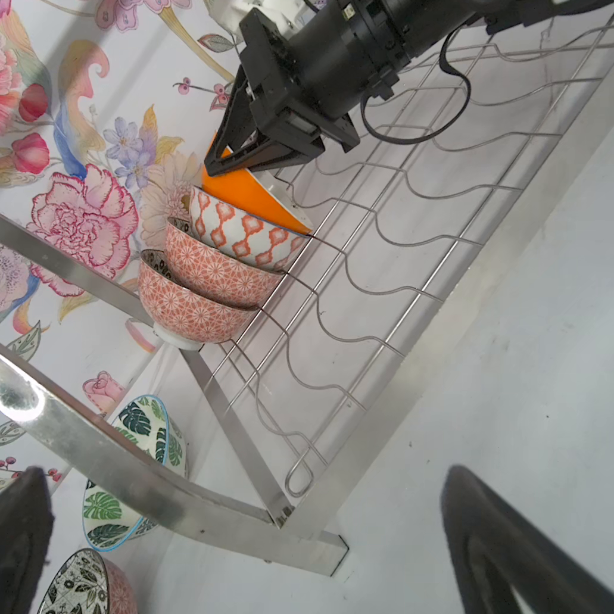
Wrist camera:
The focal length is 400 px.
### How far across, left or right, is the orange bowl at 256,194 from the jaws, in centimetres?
right 0.7 centimeters

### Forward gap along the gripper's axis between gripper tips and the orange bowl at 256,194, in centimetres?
23.2 centimeters

